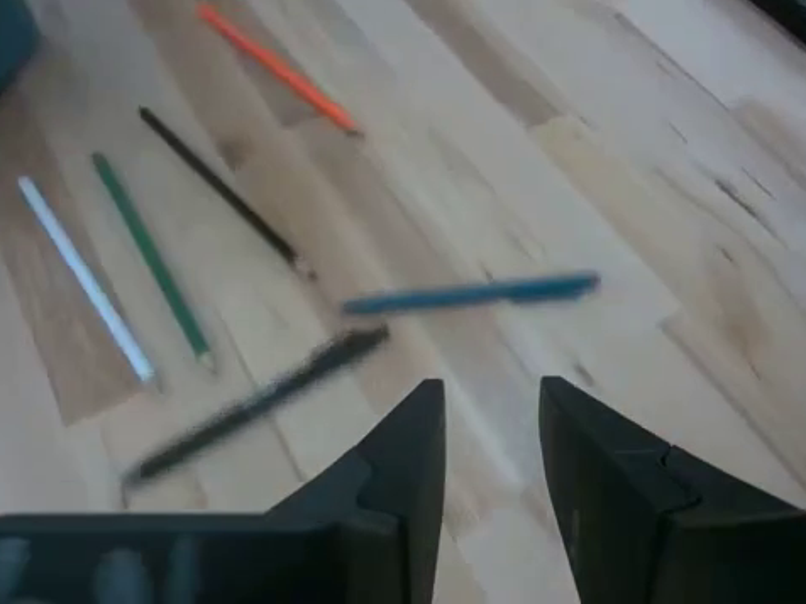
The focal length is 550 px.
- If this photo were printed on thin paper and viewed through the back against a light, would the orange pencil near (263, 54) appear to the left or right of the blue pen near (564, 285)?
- Right
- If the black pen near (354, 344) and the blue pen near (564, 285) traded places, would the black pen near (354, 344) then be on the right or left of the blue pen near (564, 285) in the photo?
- Right
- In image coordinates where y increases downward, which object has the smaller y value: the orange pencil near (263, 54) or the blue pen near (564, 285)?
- The orange pencil
